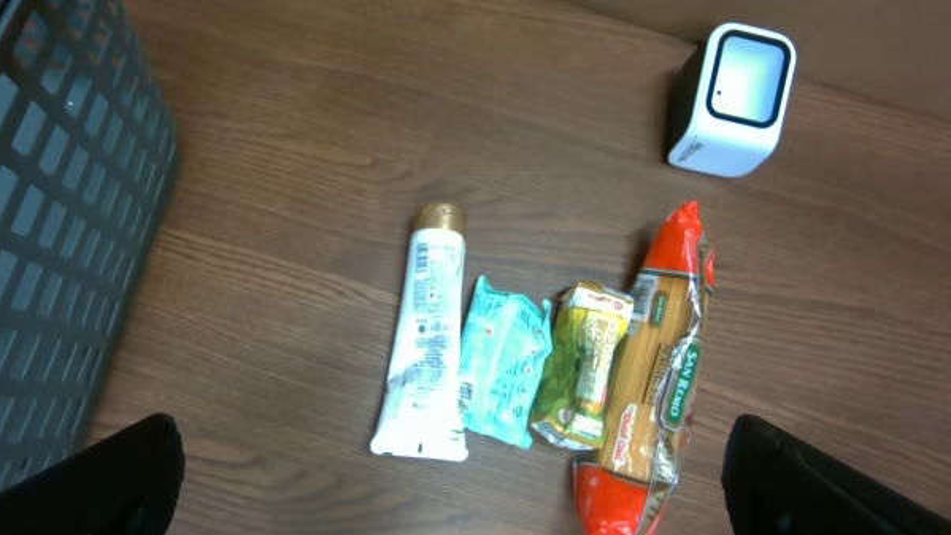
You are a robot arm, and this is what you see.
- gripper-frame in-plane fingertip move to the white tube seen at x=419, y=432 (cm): left: 2.0, then down: 22.9
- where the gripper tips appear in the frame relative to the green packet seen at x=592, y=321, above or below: below
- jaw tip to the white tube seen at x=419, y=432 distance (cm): 33.0
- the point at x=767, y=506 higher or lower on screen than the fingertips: lower
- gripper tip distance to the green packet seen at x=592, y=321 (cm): 35.6
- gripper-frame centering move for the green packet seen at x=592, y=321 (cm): right: 12.3, then down: 16.1
